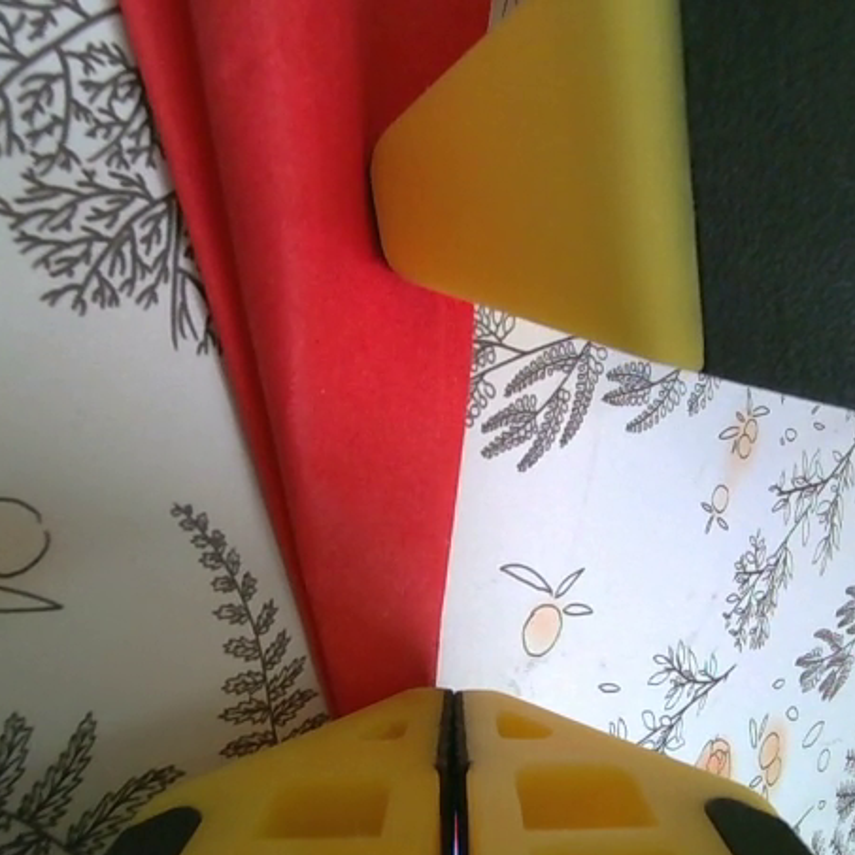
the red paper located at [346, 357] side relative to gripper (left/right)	Left
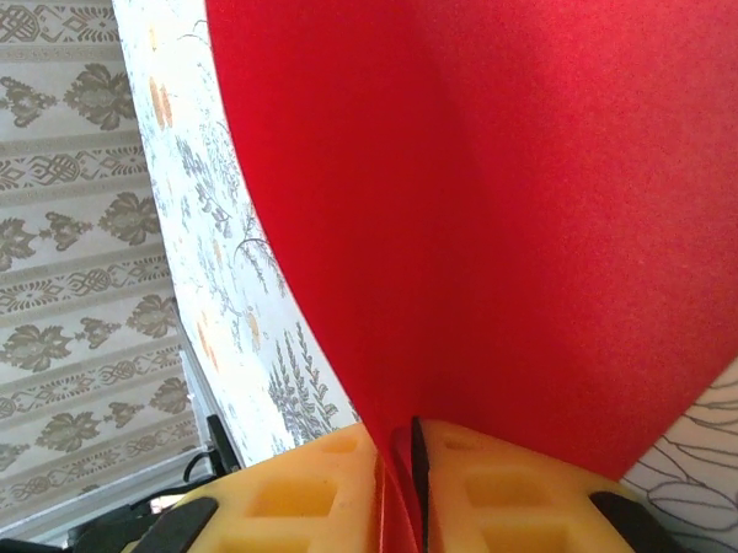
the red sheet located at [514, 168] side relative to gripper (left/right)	Right
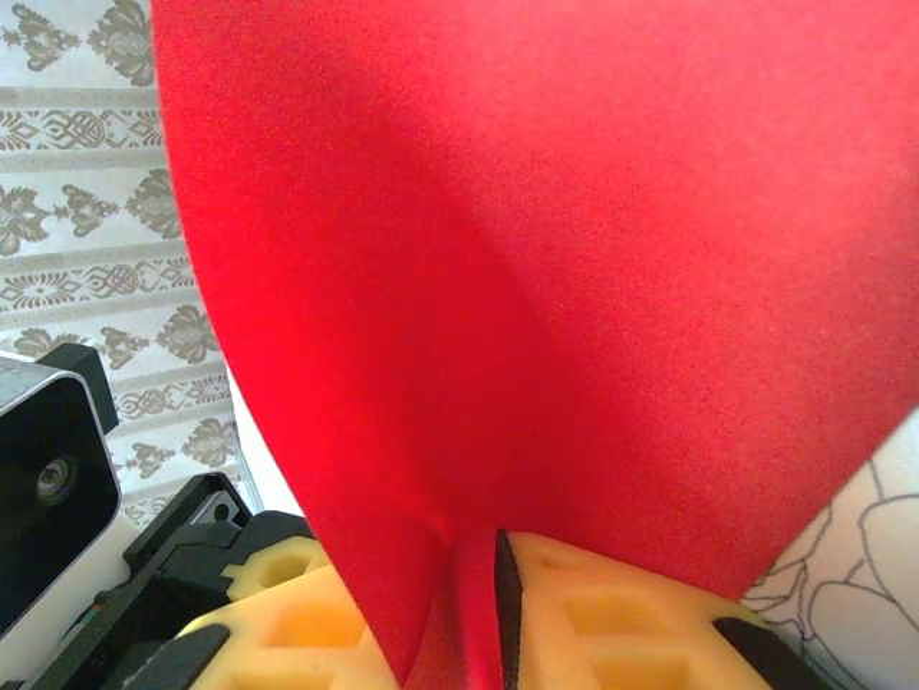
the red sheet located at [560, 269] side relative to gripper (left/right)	Right
